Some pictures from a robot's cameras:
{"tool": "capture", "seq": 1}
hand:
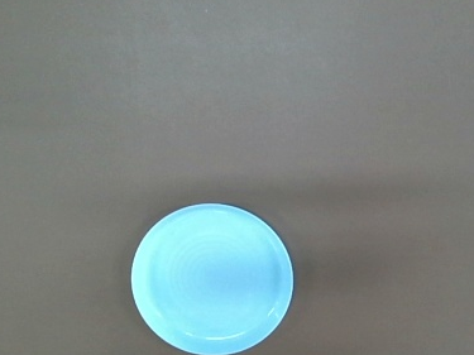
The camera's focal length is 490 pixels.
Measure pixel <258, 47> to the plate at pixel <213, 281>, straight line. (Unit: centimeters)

Approximately 26.9cm.

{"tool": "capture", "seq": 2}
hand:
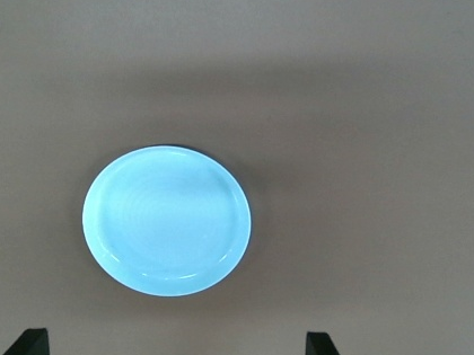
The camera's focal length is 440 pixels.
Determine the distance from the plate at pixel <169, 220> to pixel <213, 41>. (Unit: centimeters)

Approximately 20.2cm.

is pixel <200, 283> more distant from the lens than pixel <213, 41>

Yes.

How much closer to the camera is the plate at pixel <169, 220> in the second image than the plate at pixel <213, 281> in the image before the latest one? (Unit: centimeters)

7.9cm.

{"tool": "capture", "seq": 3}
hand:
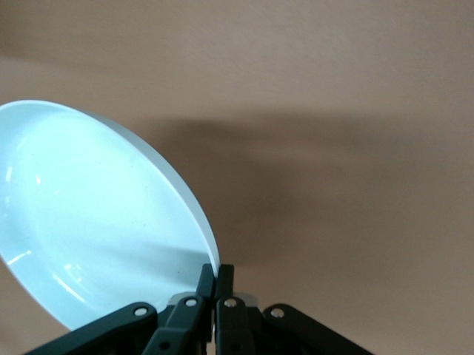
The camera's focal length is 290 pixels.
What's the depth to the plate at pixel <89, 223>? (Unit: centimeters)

Approximately 17.9cm.

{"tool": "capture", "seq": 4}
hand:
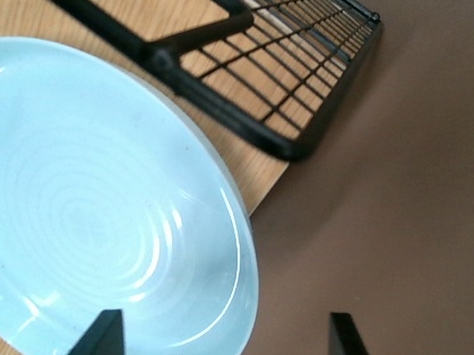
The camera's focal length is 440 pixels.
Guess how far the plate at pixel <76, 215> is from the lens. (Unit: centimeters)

Approximately 20.5cm.

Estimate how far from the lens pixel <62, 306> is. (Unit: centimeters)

Approximately 23.2cm.

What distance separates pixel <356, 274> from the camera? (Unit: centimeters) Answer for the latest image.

Approximately 37.1cm.

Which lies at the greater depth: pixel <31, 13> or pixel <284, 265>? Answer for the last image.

Pixel <284, 265>.

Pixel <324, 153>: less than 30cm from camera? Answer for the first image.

No.

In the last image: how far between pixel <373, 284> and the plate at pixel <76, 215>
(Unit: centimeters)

Approximately 26.2cm.

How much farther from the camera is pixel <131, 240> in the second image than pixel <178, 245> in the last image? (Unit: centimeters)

31.2cm.

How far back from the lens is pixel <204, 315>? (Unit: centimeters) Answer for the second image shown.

Approximately 55.1cm.

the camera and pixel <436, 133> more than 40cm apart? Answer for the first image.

Yes.

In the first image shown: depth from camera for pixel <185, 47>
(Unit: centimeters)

Approximately 54.4cm.

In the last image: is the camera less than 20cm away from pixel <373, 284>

No.

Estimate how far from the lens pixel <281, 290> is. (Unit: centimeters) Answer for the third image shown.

Approximately 38.4cm.

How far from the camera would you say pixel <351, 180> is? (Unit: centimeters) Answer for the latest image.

Approximately 33.8cm.

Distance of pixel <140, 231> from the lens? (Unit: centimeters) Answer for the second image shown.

Approximately 50.0cm.

